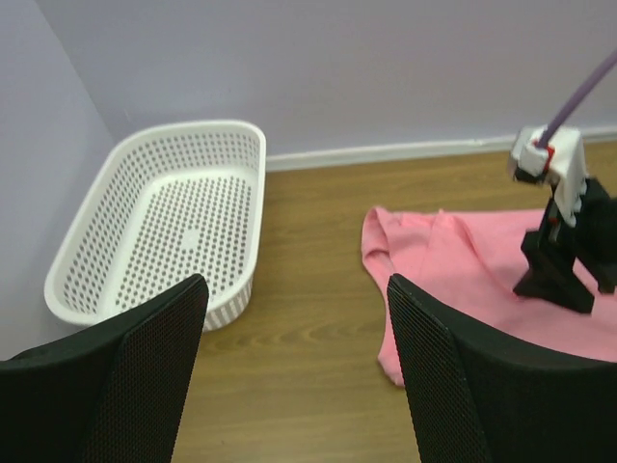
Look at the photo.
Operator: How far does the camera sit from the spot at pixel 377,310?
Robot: 46.4 cm
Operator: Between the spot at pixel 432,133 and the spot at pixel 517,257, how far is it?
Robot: 28.4 cm
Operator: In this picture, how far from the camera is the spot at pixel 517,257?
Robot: 49.1 cm
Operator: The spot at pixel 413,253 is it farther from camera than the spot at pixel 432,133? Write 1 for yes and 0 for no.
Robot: 0
